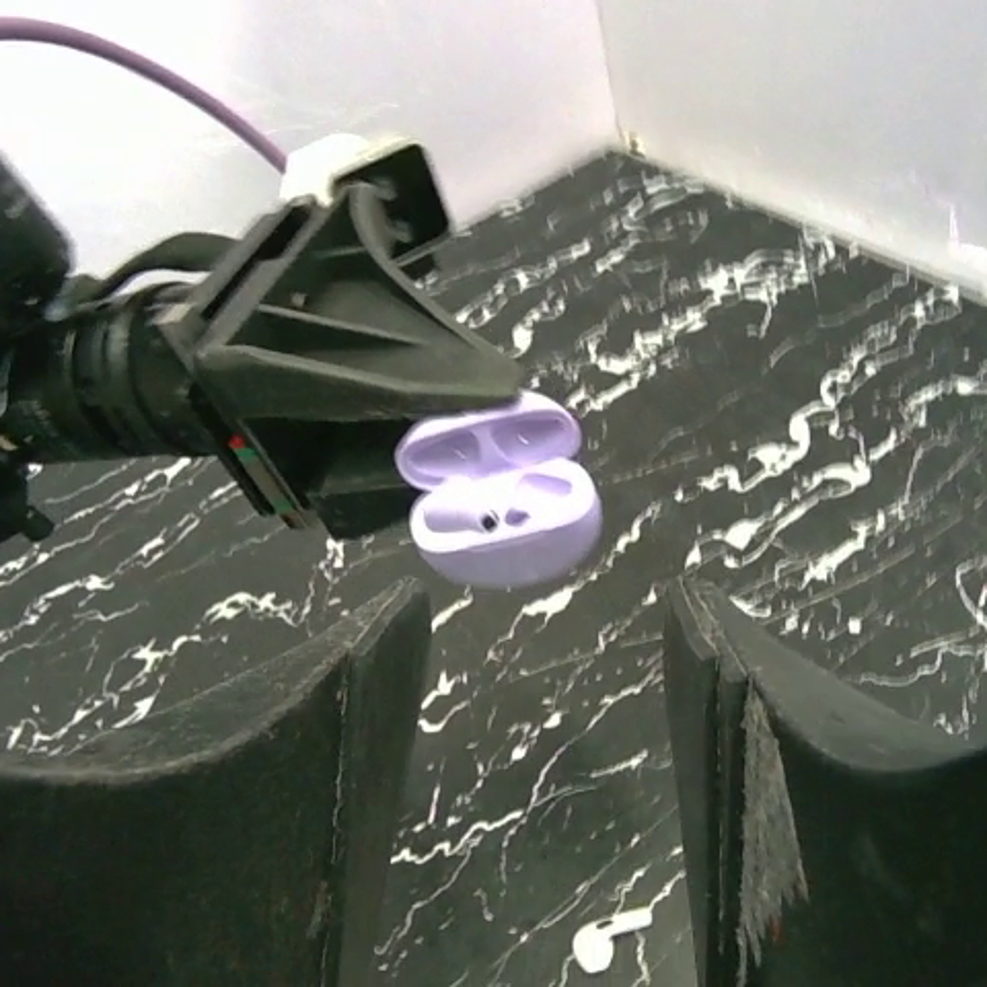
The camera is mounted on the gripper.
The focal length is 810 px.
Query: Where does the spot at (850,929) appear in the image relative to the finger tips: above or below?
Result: Below.
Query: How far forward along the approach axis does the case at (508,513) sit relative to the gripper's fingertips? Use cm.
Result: About 4.8 cm.
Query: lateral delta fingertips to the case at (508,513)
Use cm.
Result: 1.2 cm left.
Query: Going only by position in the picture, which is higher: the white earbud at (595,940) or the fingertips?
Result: The fingertips.
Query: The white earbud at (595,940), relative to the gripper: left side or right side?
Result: Right.
